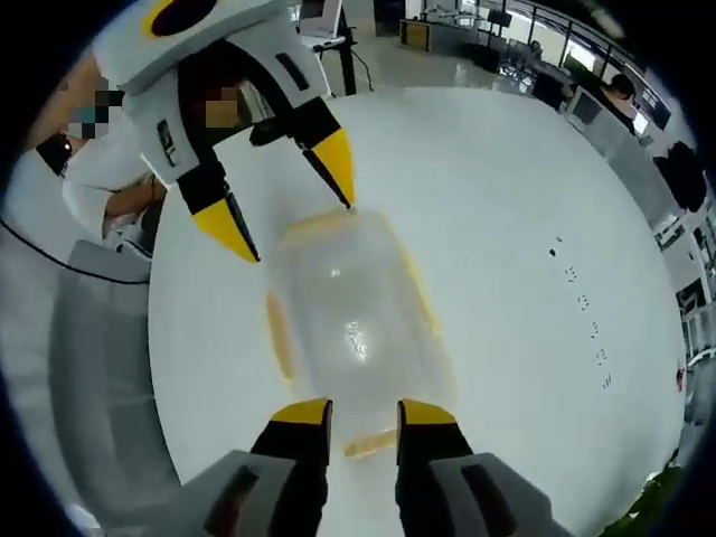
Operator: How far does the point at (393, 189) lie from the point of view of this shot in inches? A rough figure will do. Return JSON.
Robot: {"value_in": 11}
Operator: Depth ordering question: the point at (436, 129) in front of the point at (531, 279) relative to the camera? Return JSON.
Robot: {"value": false}
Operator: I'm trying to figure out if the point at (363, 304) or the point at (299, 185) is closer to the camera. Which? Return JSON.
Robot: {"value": "point at (363, 304)"}
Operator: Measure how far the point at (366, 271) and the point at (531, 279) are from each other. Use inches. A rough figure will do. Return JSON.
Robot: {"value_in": 8}
